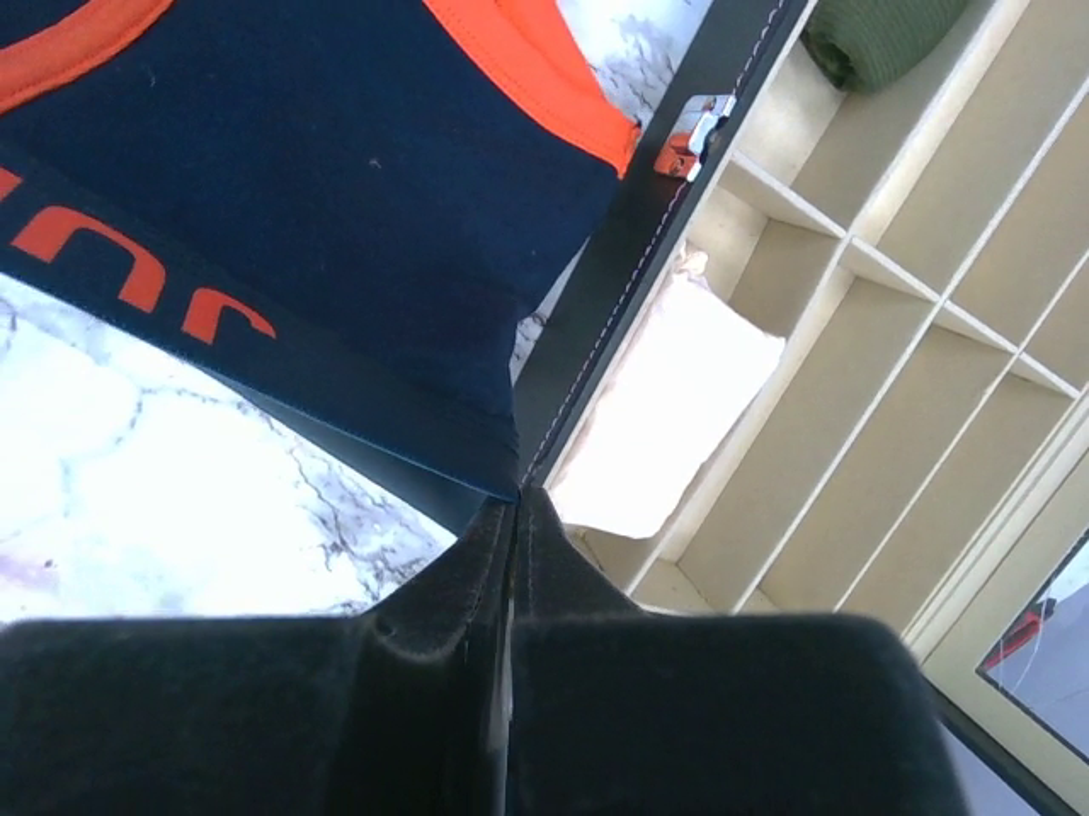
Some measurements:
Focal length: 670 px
Prompt: Pushing the green roll from its right side in the image, would it travel toward the middle or the edge of the photo?
Response: The middle

Prompt: If this photo were printed on thin paper and viewed from the printed side, on which side would the green roll be: left or right?
Response: Right

